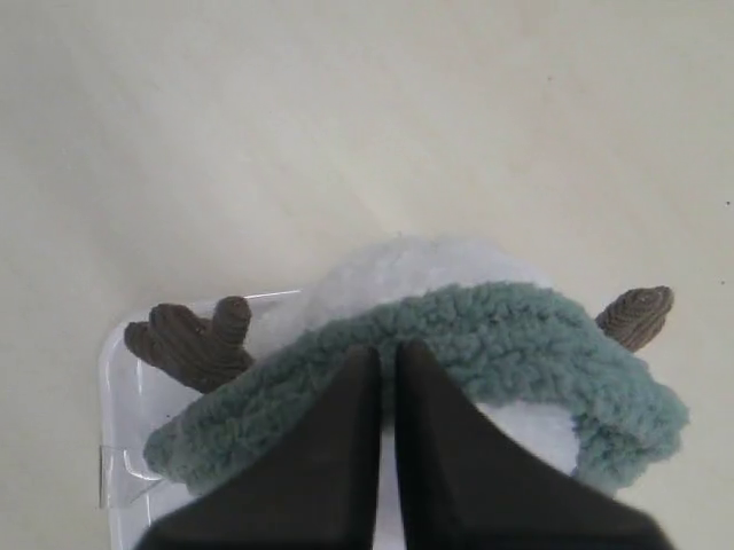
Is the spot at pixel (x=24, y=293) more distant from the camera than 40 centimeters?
No.
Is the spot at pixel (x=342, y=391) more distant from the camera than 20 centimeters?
No.
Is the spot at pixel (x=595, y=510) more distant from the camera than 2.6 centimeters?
Yes.
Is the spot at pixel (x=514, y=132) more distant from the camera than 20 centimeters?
Yes.
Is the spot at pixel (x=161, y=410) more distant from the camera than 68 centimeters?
No.
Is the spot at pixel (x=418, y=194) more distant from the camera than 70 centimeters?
No.
